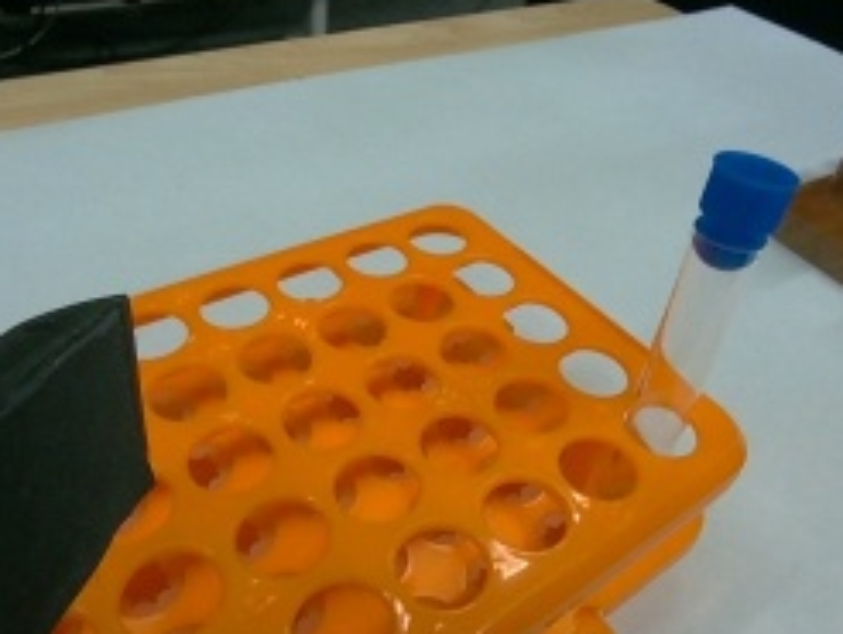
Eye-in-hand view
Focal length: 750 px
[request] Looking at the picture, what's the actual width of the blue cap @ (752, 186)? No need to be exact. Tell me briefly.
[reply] It measures about 14 millimetres.
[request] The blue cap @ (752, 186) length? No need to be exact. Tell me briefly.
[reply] About 22 millimetres, I think.
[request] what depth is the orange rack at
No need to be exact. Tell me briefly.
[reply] Around 153 millimetres.
